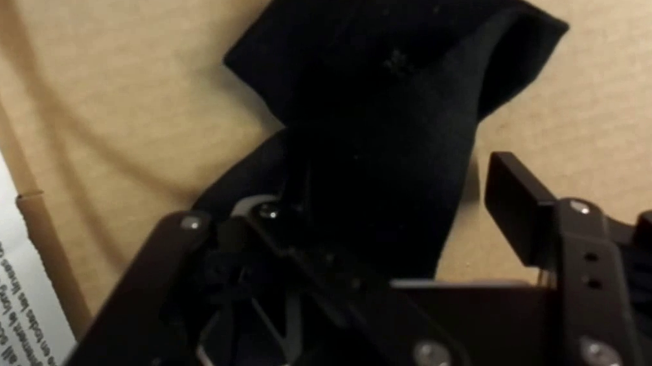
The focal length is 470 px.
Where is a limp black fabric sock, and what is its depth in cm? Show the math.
Pixel: (381, 64)
Edge pixels: (225, 57), (473, 141)
Size in the image = √((473 − 225)² + (141 − 57)²) = 262 px
Physical size ≈ 7.6 cm
Distance from the camera = focal length × physical size ÷ size in the image = 470 × 7.6 ÷ 262 = 13.6 cm
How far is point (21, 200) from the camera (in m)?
0.16
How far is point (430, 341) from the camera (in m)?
0.07
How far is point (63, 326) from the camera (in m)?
0.17
